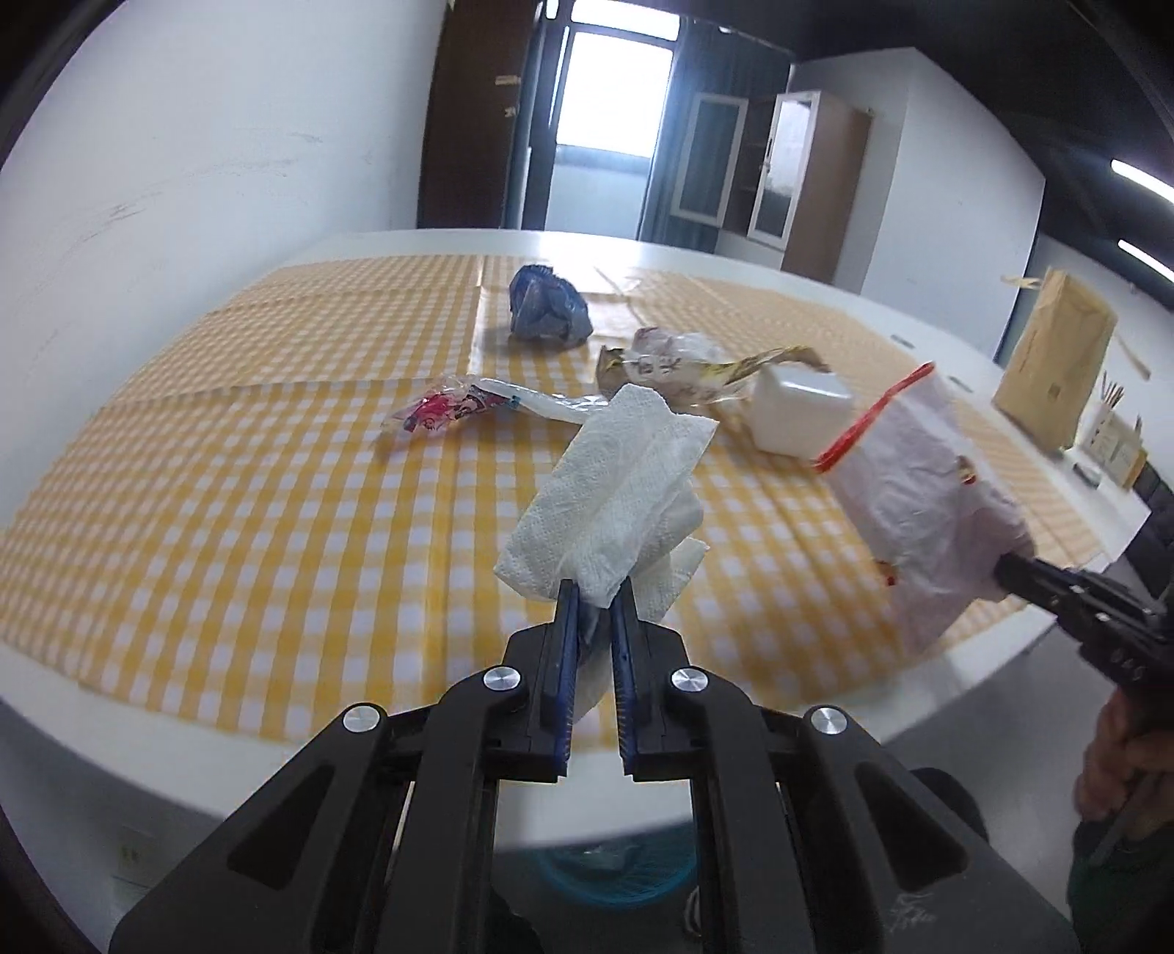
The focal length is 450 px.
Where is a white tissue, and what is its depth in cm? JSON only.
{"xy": [617, 511], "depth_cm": 12.8}
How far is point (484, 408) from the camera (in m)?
0.28
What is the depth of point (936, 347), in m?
0.94
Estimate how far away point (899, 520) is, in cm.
14.9
